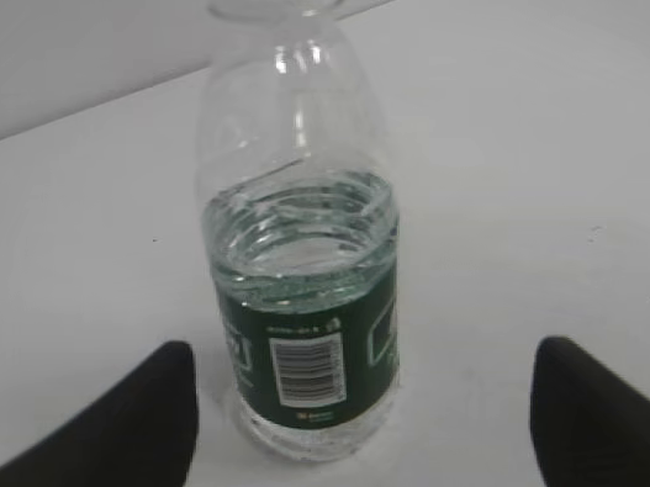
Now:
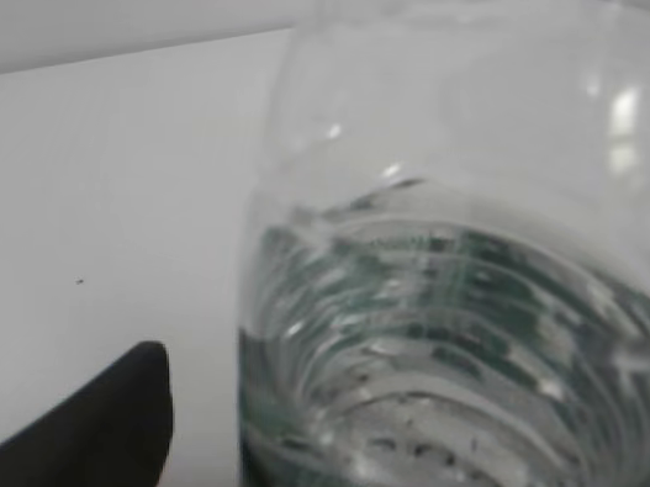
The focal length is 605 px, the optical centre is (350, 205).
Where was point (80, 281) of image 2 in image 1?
[155, 240]
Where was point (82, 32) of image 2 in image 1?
[135, 73]
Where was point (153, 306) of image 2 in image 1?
[201, 255]
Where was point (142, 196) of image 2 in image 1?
[189, 188]
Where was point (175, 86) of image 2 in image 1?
[207, 104]
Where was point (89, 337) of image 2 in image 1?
[165, 276]
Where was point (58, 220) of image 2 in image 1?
[138, 210]
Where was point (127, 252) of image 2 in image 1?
[183, 225]
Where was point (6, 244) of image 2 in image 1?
[109, 230]
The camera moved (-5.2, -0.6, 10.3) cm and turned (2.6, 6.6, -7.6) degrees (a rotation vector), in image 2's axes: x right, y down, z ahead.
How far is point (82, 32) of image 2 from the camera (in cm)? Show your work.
Same point in image 1: (135, 73)
Lens distortion: small
Corrected for the turn = (135, 73) rotated by (-2.6, -6.6, 7.6) degrees = (74, 63)
Disparity in y = 63 - 32 = 31 px
Pixels from centre = 63 - 205 = -142 px
Depth = (focal length * move down - pixels from centre * move ahead) / disparity = (605 * (-0.6) - (-142) * 10.3) / 31 = (-363 - (-1462.6)) / 31 = 1099.6 / 31 = 35.5 cm
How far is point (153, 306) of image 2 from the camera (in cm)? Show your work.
Same point in image 1: (201, 255)
Lens distortion: small
Corrected for the turn = (201, 255) rotated by (-2.6, -6.6, 7.6) degrees = (116, 259)
Disparity in y = 259 - 306 = -47 px
Pixels from centre = 259 - 205 = 54 px
Depth = (focal length * move down - pixels from centre * move ahead) / disparity = (605 * (-0.6) - 54 * 10.3) / (-47) = (-363 - 556.2) / (-47) = -919.2 / (-47) = 19.6 cm
